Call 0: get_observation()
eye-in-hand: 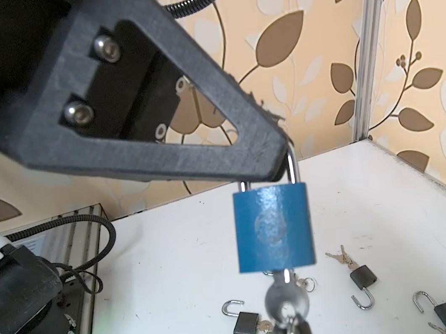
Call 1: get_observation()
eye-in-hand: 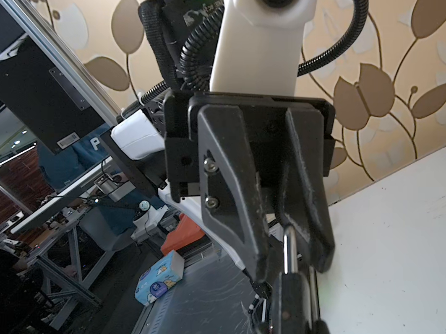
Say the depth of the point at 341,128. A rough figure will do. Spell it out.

Sixty-nine centimetres.

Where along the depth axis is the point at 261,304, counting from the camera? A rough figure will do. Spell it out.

Sixty centimetres.

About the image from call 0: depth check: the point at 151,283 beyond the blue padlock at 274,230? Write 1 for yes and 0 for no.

1

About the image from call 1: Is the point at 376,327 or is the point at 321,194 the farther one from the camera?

The point at 376,327.

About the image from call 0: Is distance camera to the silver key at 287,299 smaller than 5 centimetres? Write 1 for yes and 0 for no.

0

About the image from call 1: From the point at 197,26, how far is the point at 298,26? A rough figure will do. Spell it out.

Nine centimetres.

